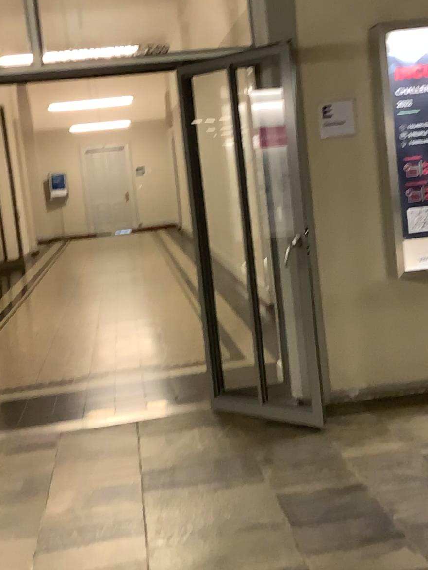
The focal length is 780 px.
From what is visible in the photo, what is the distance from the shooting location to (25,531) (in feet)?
11.3

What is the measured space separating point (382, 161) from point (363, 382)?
1359mm

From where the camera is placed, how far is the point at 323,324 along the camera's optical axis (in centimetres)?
469

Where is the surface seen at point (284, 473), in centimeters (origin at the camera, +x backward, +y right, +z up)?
(-379, 34, -90)

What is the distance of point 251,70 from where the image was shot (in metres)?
4.25

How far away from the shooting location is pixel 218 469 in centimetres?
391

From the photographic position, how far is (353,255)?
4640 millimetres

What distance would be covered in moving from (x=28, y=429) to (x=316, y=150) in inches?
95.3

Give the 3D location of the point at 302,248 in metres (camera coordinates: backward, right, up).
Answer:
(-4.44, 0.51, 0.21)

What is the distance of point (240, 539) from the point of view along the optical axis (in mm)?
3175

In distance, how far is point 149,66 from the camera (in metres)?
4.48

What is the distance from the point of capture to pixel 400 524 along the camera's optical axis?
3.17 m

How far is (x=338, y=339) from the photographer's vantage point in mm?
4720

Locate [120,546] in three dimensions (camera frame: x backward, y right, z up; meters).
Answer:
(-3.23, -0.38, -1.06)
